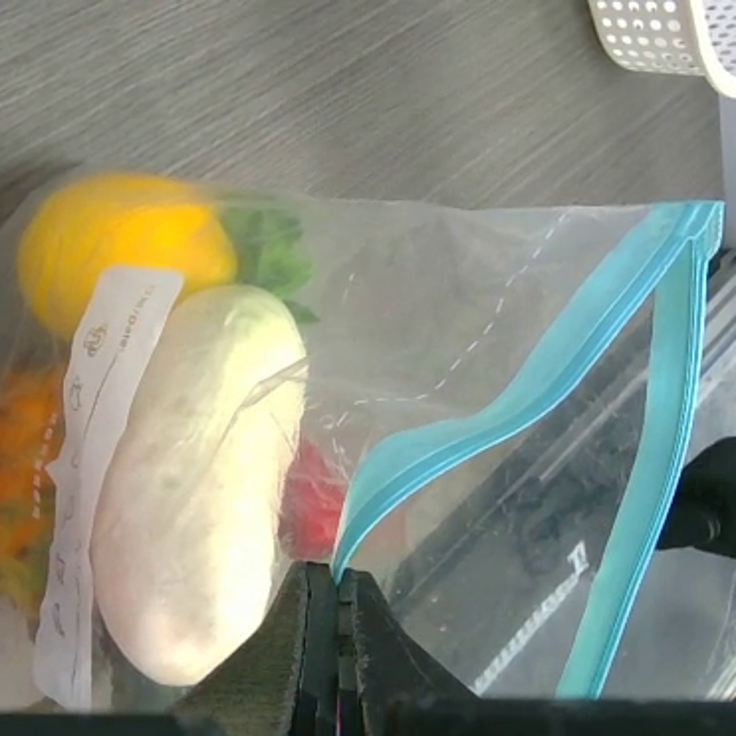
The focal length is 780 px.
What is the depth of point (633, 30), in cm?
47.8
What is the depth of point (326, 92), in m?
0.39
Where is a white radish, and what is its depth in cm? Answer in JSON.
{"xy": [183, 550], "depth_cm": 20.4}
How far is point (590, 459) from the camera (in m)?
0.63
